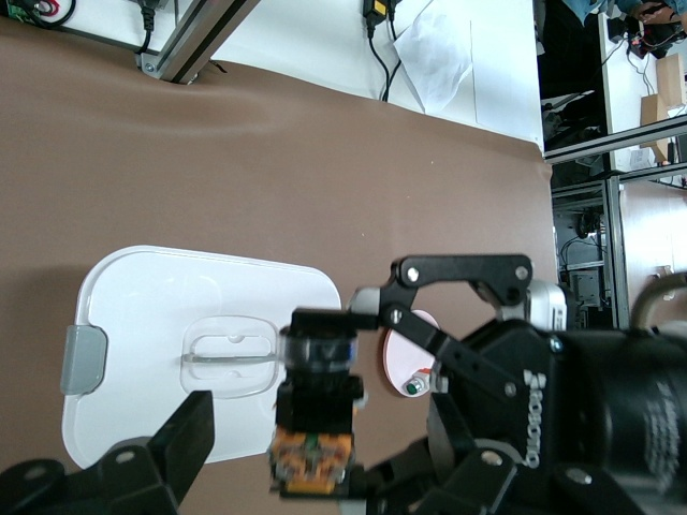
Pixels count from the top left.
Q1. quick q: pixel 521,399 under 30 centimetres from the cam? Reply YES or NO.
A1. YES

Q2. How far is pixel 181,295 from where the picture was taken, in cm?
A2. 46.3 centimetres

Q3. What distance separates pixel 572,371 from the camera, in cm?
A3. 14.2 centimetres

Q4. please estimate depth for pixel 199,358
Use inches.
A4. 18.3 inches

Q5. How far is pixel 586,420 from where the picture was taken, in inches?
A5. 5.2 inches

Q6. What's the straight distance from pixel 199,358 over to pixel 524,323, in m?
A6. 0.400 metres

